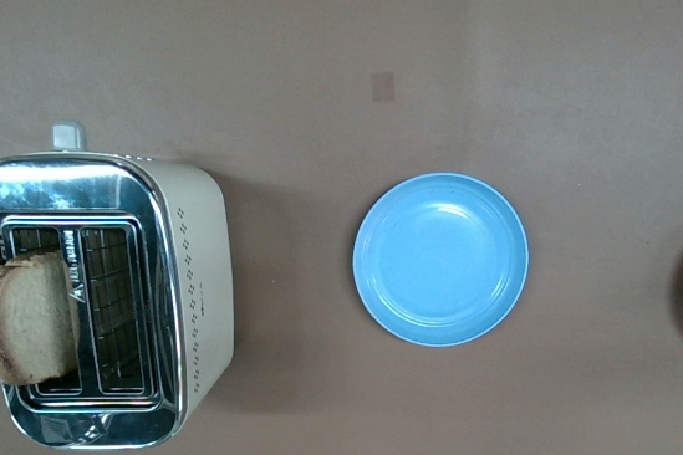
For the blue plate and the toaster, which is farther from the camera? blue plate
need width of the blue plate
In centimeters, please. 20.0
